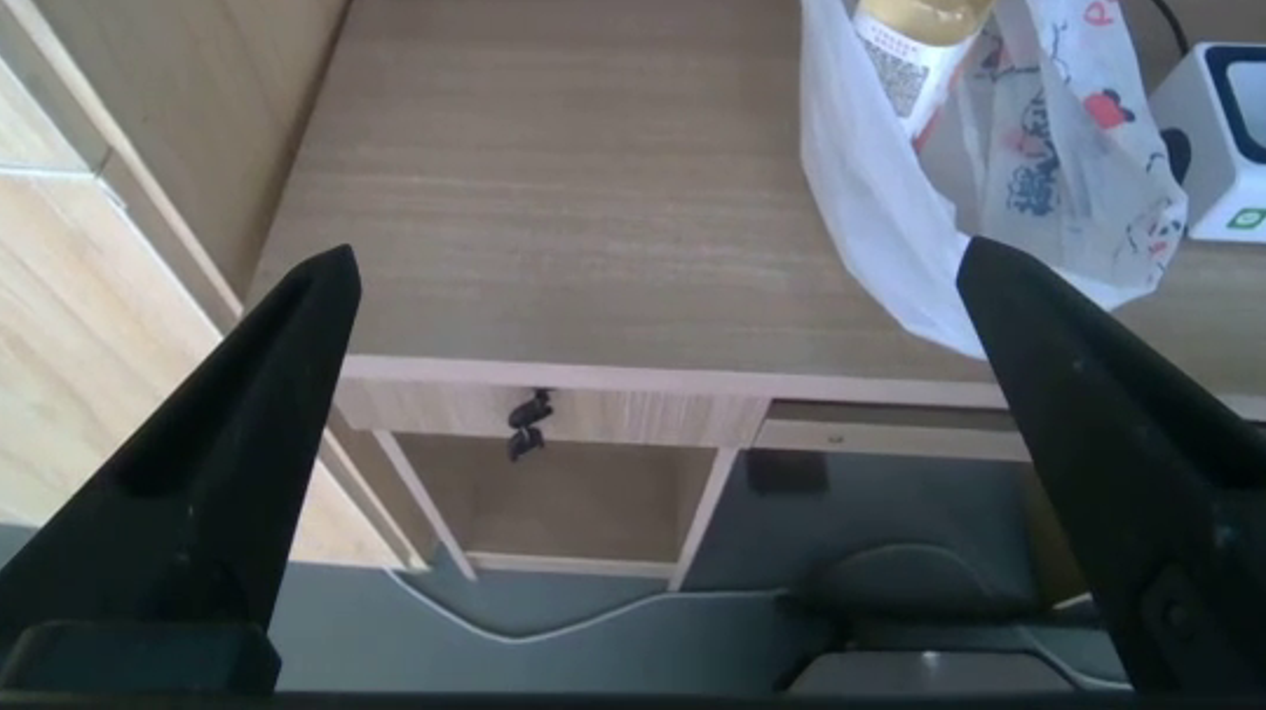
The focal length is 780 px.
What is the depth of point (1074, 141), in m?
0.46
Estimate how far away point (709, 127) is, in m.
0.53
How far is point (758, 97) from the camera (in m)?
0.54
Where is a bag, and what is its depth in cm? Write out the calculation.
Pixel: (1039, 172)
Edges: (803, 145), (1127, 34)
Apparent size = √((1127 - 803)² + (145 - 34)²) = 342 px
Real size ≈ 20.7 cm
Distance from the camera = focal length × real size / apparent size = 780 × 20.7 / 342 = 47.2 cm
